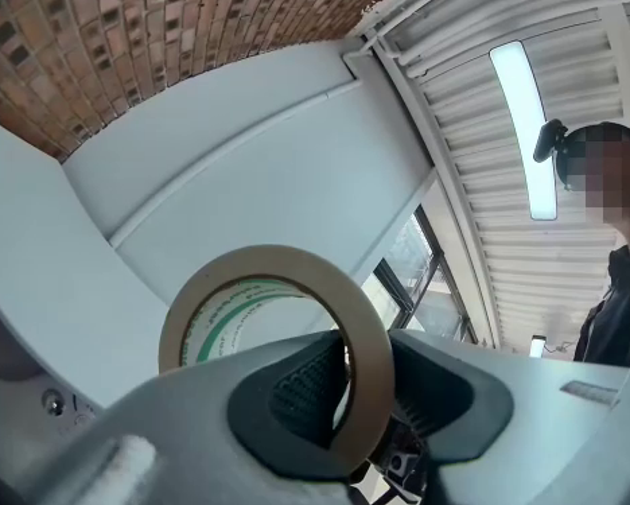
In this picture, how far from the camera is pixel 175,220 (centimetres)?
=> Approx. 74.6 centimetres.
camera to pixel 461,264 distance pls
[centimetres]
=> Approx. 210.9 centimetres.
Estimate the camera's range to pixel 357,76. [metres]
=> Approx. 1.055 metres.
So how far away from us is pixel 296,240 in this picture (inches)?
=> Approx. 39.2 inches.
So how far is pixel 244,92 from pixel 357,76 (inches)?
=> Approx. 31.1 inches.
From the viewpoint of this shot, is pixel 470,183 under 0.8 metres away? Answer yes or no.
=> No.
